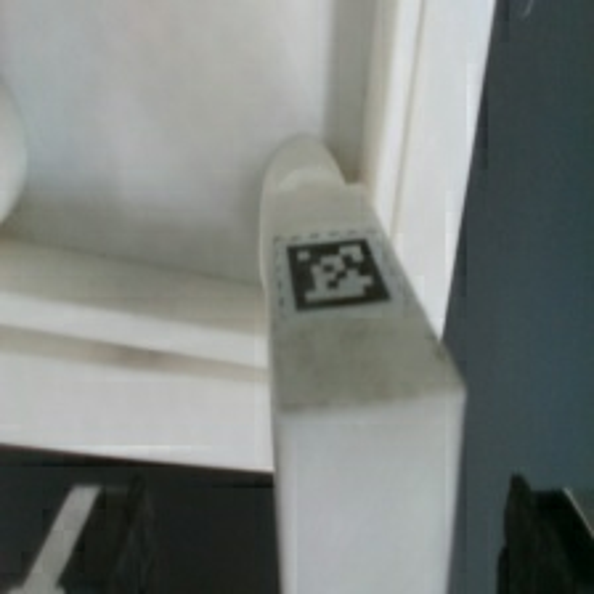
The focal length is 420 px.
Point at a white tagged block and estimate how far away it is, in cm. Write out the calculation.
Location: (369, 404)
Endpoints: (272, 372), (449, 360)
Apparent size = sqrt((449 - 272)**2 + (372 - 360)**2) = 177 px
Real size ~ 3.0 cm
Distance from the camera = focal length * real size / apparent size = 420 * 3.0 / 177 = 7.1 cm
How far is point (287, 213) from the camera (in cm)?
11.4
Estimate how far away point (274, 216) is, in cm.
11.5
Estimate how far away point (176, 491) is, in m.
0.185
